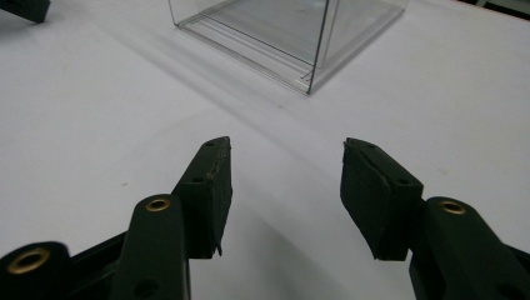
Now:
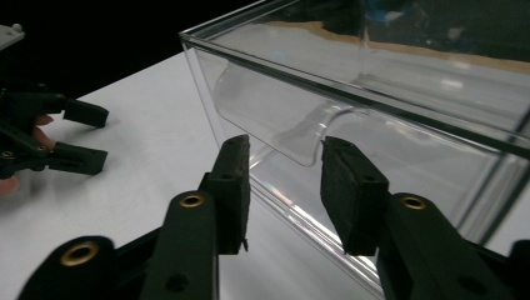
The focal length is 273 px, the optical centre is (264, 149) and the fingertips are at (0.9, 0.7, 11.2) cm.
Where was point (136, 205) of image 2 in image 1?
[90, 44]
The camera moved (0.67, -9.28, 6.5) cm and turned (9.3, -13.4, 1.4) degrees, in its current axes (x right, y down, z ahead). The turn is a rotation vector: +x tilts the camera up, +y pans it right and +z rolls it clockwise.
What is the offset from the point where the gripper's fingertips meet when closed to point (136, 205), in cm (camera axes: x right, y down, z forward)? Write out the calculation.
Same point in image 1: (90, 44)
Lens distortion: small
With the camera's turn undone = (90, 44) rotated by (-9.3, 13.4, -1.4) degrees = (173, 103)
Parallax in y = 103 - 205 = -102 px
Pixels from centre = 103 - 149 = -46 px
Depth = (focal length * move down - pixels from centre * move ahead) / parallax = (273 * (-9.28) - (-46) * 6.5) / (-102) = (-2533.44 - (-299)) / (-102) = -2234.44 / (-102) = 21.9 cm
Right of the camera = (x - centre x) * depth / focal length = (136 - 264) * 21.9 / 273 = -10.3 cm
Down from the camera = (y - centre y) * depth / focal length = (205 - 149) * 21.9 / 273 = 4.5 cm
Offset = (right, down, depth) - fingertips = (-10.3, 4.5, 21.9) - (0.9, 0.7, 11.2) = (-11.2, 3.8, 10.7) cm
Would the fingertips close on that exact spot? no
